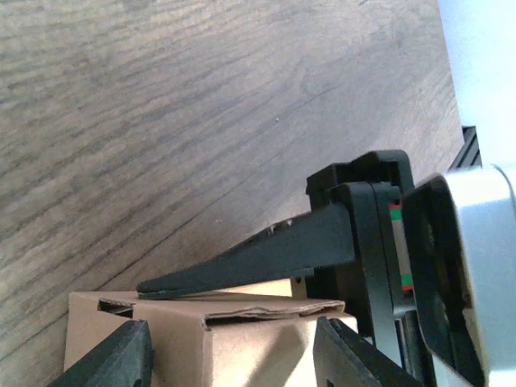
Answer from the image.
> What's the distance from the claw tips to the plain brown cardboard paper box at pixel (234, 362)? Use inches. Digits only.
0.4
